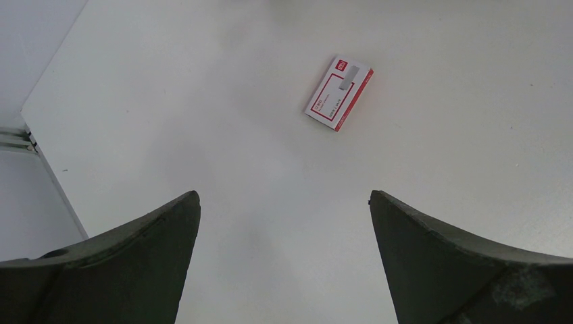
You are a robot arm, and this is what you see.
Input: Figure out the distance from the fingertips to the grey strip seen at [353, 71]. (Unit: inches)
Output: about 7.5 inches
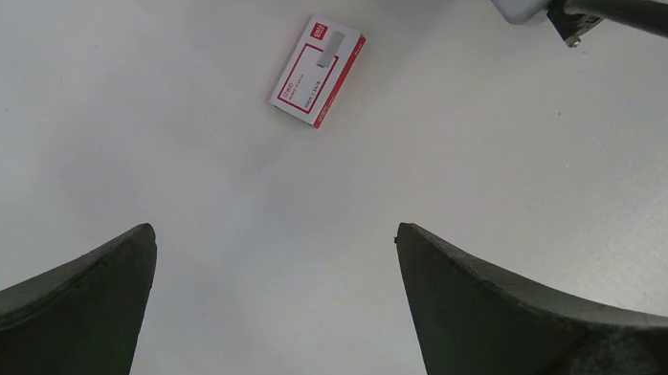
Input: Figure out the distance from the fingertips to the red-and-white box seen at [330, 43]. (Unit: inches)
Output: about 6.9 inches
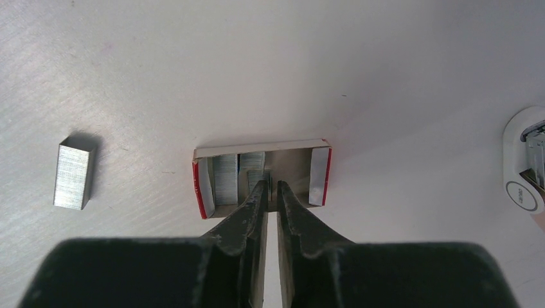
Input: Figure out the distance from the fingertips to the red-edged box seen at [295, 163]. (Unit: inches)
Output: about 0.7 inches
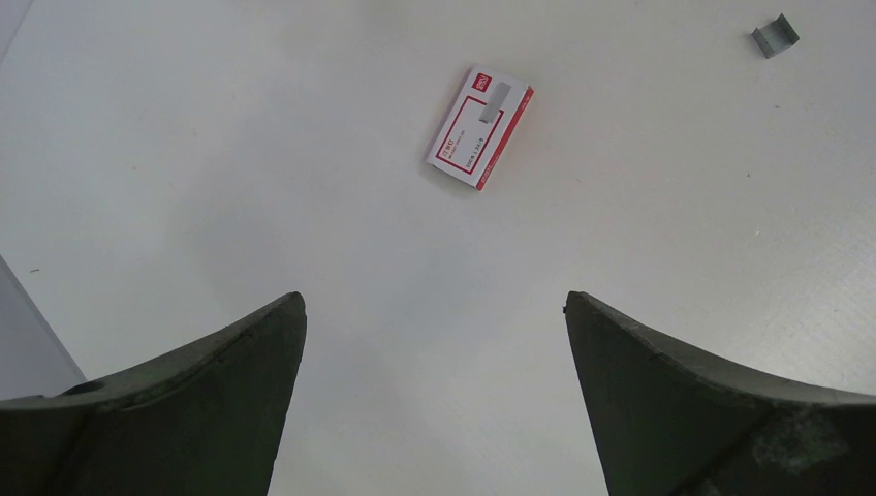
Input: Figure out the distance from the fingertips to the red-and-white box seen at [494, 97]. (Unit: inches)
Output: about 6.7 inches
